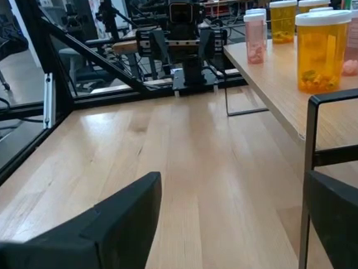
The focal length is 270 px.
Distance and direction, both horizontal and vertical, from the gripper's aim to the tall orange bottle near (322, 49)? Measure in inches. Return JSON. Positive means right and up.
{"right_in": 3, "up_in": 2}
How far does the TCP still need to travel forward to reach the level of the tall orange bottle near (322, 49)? Measure in inches. Return JSON.
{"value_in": 6}
